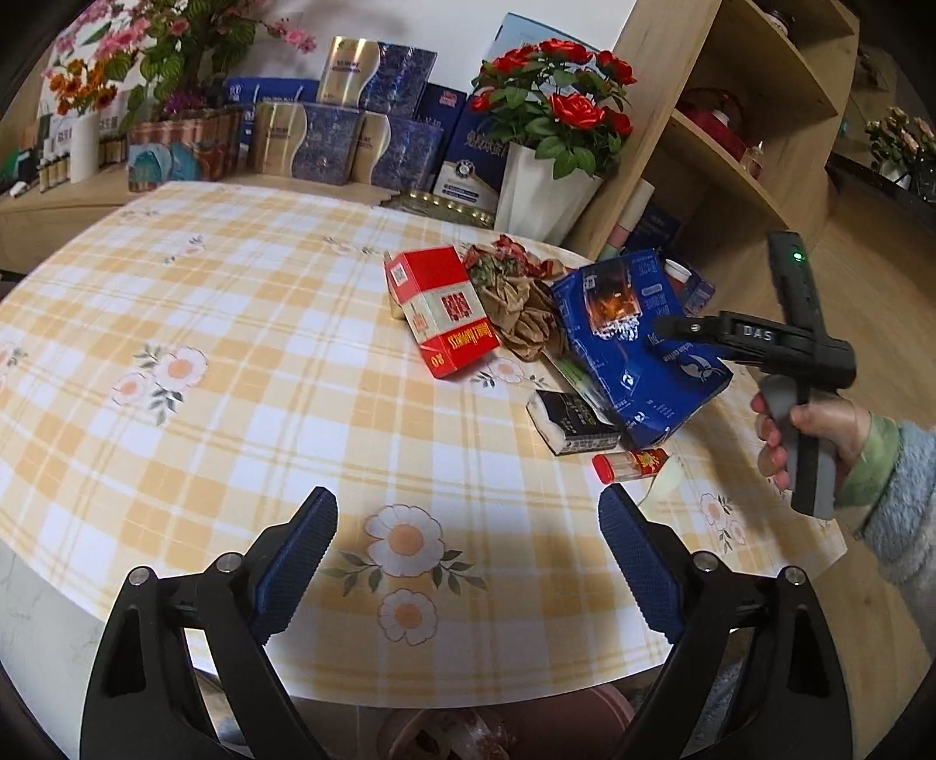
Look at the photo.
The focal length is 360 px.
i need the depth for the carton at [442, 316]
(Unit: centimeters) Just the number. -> 23.9
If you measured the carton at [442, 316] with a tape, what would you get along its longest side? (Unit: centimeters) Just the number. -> 8.9
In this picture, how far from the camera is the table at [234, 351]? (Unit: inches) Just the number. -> 8.0
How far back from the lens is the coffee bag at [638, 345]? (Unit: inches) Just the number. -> 10.8
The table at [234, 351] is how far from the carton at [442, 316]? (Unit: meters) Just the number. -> 0.144
